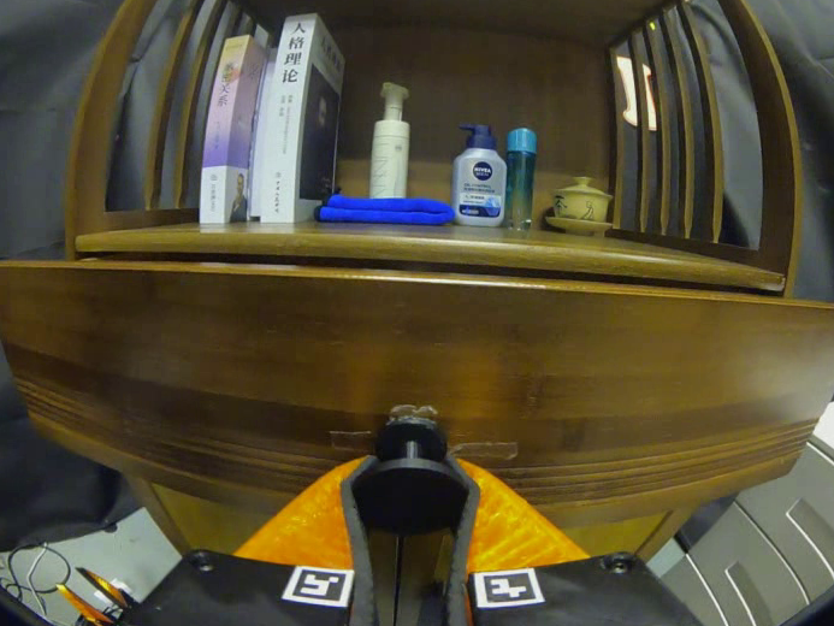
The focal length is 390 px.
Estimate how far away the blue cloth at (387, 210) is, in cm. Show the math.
True span ≈ 13.1 cm
Endpoints: (318, 208), (453, 212)
Span in pixels = sqrt((453 - 318)^2 + (212 - 208)^2) = 135 px
Depth = focal length * true span / span in pixels = 390 * 13.1 / 135 = 37.8 cm
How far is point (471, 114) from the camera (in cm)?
48.1
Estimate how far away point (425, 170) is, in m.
0.504
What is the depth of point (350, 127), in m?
0.485
